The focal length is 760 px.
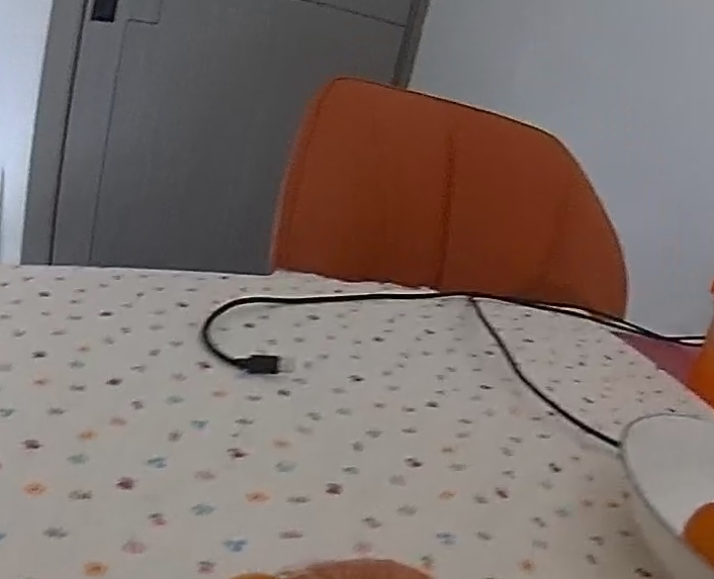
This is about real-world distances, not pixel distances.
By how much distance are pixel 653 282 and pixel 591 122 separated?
0.34 metres

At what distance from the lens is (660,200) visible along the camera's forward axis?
4.012 feet

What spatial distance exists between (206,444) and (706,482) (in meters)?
0.28

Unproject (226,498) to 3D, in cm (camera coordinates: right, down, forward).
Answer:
(-5.2, 8.4, 29.1)

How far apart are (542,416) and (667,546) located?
168mm

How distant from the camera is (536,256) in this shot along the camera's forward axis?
930mm

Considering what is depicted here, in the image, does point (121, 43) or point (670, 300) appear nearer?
point (670, 300)

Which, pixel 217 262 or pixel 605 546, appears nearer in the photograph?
pixel 605 546

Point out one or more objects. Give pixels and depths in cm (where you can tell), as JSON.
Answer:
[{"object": "black cord", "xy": [371, 297]}, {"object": "orange chair", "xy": [448, 195], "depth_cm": 90.0}]

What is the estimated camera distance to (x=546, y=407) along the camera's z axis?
0.47 metres

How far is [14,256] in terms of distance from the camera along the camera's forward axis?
161.9 cm

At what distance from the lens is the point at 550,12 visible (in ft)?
4.83

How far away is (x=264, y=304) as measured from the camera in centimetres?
51.4

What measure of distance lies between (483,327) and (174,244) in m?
1.33

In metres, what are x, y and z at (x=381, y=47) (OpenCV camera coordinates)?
(0.074, -0.624, 1.868)

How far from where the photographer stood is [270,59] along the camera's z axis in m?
1.75

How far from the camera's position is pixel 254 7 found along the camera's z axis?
1.68 m
